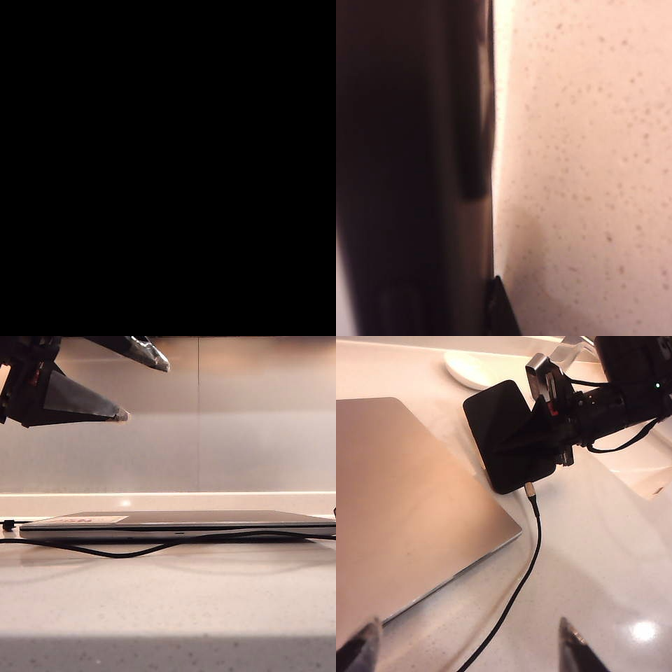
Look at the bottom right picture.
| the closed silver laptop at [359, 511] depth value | 25.2 cm. |
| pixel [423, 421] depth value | 41.8 cm. |
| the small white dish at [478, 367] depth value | 58.9 cm. |
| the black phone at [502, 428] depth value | 39.1 cm. |
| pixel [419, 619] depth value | 23.9 cm. |
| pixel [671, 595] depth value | 40.8 cm. |
